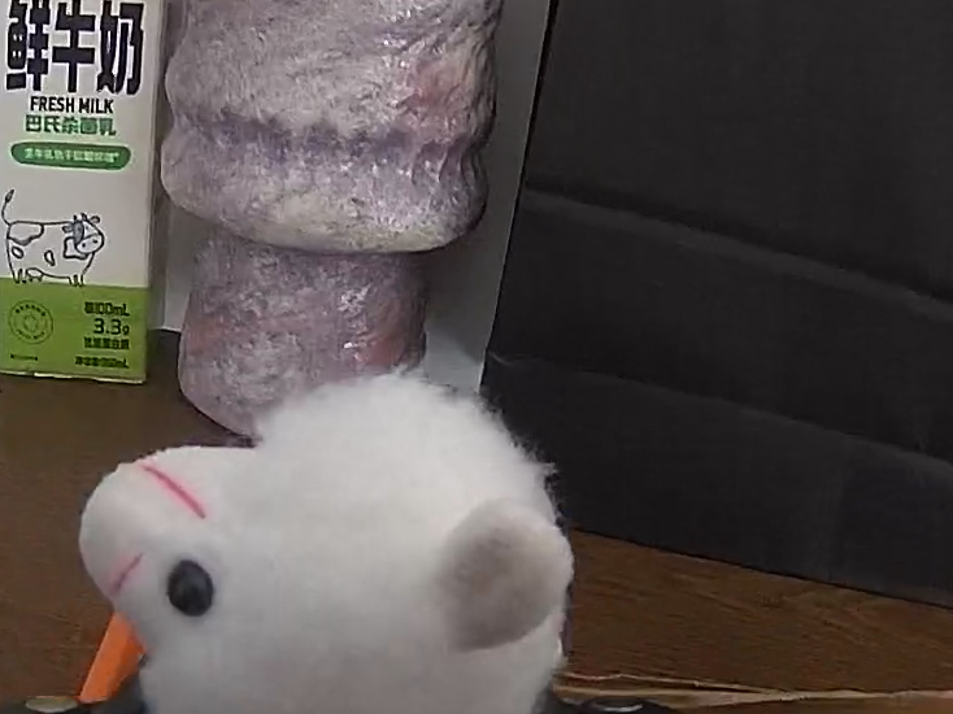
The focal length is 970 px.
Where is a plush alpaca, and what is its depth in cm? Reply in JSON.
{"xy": [342, 599], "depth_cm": 10.5}
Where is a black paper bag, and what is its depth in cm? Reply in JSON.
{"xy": [882, 25], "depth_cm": 28.0}
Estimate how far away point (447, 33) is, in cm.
32.4
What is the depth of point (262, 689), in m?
0.109
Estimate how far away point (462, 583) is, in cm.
10.2
